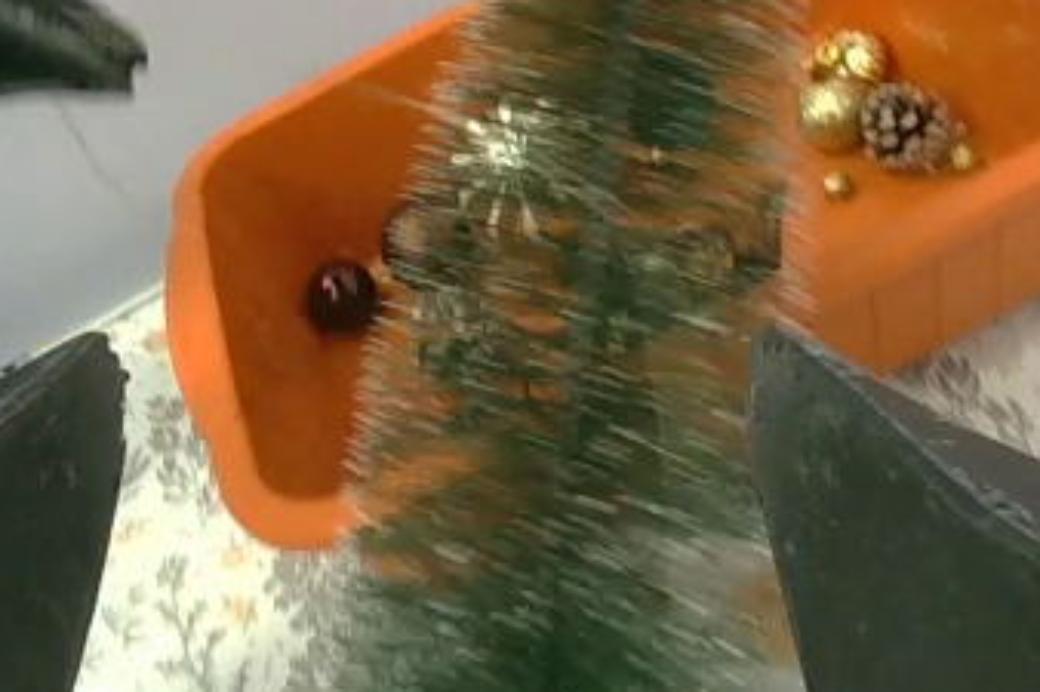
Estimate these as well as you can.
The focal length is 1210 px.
Suppose the picture is mirrored top-to-bottom. Is the dark ball seen at (x=346, y=299) then to the right or left of the pine cone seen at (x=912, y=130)?
Answer:
left
If I poke the right side of the dark ball seen at (x=346, y=299), as seen in the image, does it move closer to the gold glitter ball seen at (x=832, y=103)?
Answer:
no
If the camera panned left, would the gold glitter ball seen at (x=832, y=103)'s distance from the centre of the view grow?
Answer:
yes
Imagine wiping the image blank with a sideways stroke beginning at the right border. Does the pine cone vanish ahead of the centre point?
Answer:
yes
